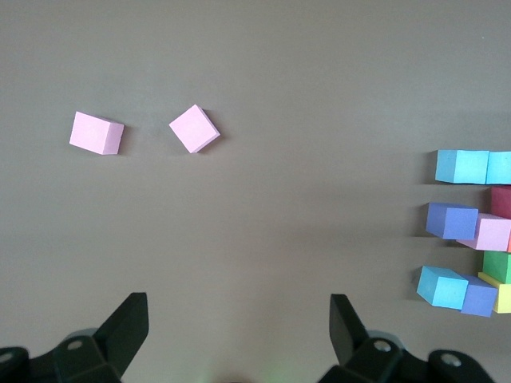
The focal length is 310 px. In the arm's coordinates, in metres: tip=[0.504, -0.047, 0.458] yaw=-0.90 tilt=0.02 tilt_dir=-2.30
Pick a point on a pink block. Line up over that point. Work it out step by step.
Pink block: at (192, 127)
Where the gripper would land: (252, 200)
Offset right in the image ≈ -0.102 m
Offset up in the image ≈ 0.141 m
Image right, in the arm's axes = (cos(yaw), sin(yaw)) = (cos(-0.90), sin(-0.90)) = (0.622, -0.783)
Image up, in the arm's axes = (-sin(yaw), cos(yaw)) = (0.783, 0.622)
Move = offset right · image right + offset up · image up = -0.102 · (0.622, -0.783) + 0.141 · (0.783, 0.622) = (0.047, 0.168) m
Target = tip + move = (0.504, -0.047) + (0.047, 0.168) = (0.551, 0.121) m
Length of the move = √(0.047² + 0.168²) = 0.174 m
Lined up before moving (within 0.02 m)? 0.174 ≥ 0.02, so no
